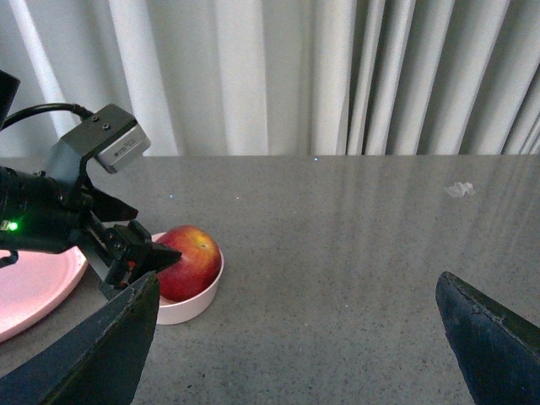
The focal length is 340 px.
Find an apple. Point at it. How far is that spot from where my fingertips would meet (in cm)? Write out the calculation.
Where the fingertips would meet: at (296, 281), depth ≈ 10.0 cm
Apple: at (191, 274), depth ≈ 35.8 cm
Ahead = object depth - fingertip depth = 35.8 - 10.0 = 25.8 cm
Right of the fingertips ≈ -9.1 cm
Down from the fingertips ≈ 5.0 cm
Total distance = √(ahead² + right² + down²) = √(25.8² + (-9.1)² + 5.0²) = 27.8 cm
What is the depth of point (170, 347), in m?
0.338
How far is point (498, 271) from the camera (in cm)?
43.0
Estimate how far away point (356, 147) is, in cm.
70.7
